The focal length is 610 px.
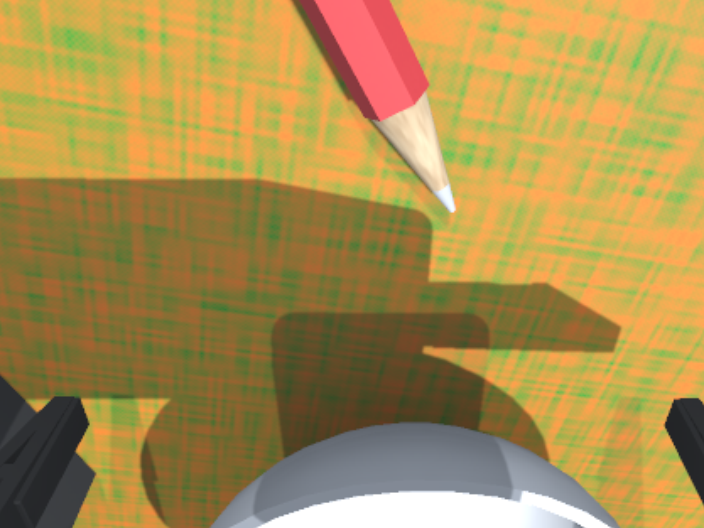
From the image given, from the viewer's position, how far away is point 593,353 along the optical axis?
123mm

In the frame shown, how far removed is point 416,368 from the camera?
0.127 metres

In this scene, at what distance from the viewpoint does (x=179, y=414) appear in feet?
0.448

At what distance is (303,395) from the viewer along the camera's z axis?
0.132m

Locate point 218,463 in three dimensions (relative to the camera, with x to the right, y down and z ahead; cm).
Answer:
(-3.1, 4.7, 14.6)

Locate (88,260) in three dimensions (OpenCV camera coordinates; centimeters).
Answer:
(-4.7, -0.1, 11.3)

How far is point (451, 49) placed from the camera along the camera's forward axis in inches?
3.50

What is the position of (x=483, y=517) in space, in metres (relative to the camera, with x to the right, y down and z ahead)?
(0.033, 0.062, 0.150)

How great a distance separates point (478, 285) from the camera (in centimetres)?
11.4

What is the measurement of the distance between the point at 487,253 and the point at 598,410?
0.051m

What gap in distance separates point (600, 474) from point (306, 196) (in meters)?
0.101

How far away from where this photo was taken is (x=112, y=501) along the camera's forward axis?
6.12 inches

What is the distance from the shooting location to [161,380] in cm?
13.1

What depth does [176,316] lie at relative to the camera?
4.74 inches
